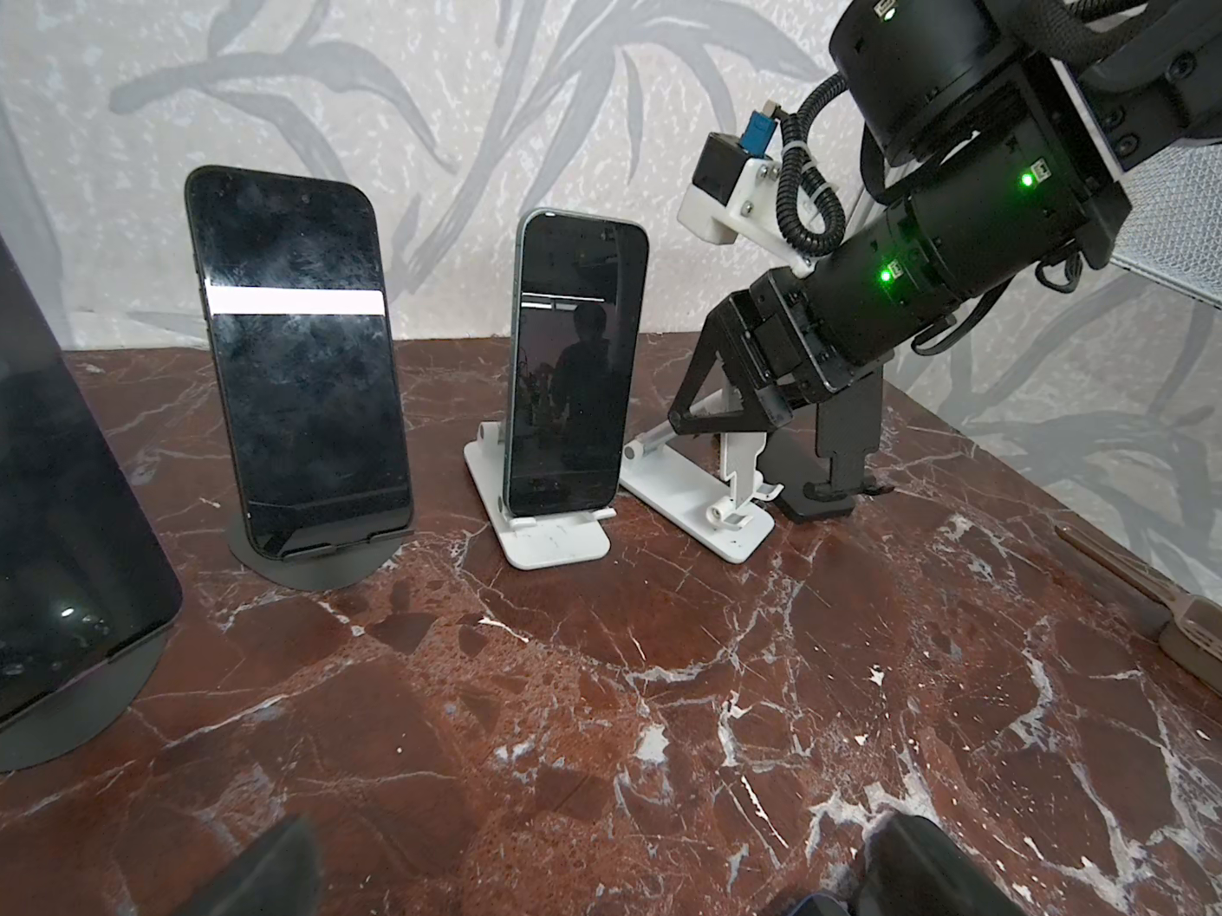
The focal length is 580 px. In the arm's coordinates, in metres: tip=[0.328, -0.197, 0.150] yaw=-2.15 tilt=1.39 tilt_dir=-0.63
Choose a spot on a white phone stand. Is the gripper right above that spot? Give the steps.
White phone stand: pixel (552, 541)
Going straight down, the gripper lands: below the picture
Offset right in the picture ≈ 0.004 m
Offset up in the picture ≈ 0.221 m
Picture right, in the arm's axes = (cos(yaw), sin(yaw)) = (cos(-2.15), sin(-2.15)) = (-0.547, -0.837)
Picture up, in the arm's axes = (-sin(yaw), cos(yaw)) = (0.837, -0.547)
Move = offset right · picture right + offset up · picture up = 0.004 · (-0.547, -0.837) + 0.221 · (0.837, -0.547) = (0.183, -0.124) m
Target = tip + move = (0.328, -0.197) + (0.183, -0.124) = (0.511, -0.321) m
Length of the move = √(0.183² + (-0.124)²) = 0.221 m
Lined up (within 0.02 m)? 0.221 ≥ 0.02, so no
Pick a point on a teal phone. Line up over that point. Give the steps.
Teal phone: pixel (574, 358)
Going straight down, the gripper lands: below the picture
Offset right in the picture ≈ -0.006 m
Offset up in the picture ≈ 0.241 m
Picture right, in the arm's axes = (cos(yaw), sin(yaw)) = (cos(-2.15), sin(-2.15)) = (-0.547, -0.837)
Picture up, in the arm's axes = (-sin(yaw), cos(yaw)) = (0.837, -0.547)
Move = offset right · picture right + offset up · picture up = -0.006 · (-0.547, -0.837) + 0.241 · (0.837, -0.547) = (0.205, -0.127) m
Target = tip + move = (0.328, -0.197) + (0.205, -0.127) = (0.533, -0.324) m
Length of the move = √(0.205² + (-0.127)²) = 0.241 m
Lined up already (within 0.02 m)? 0.241 ≥ 0.02, so no
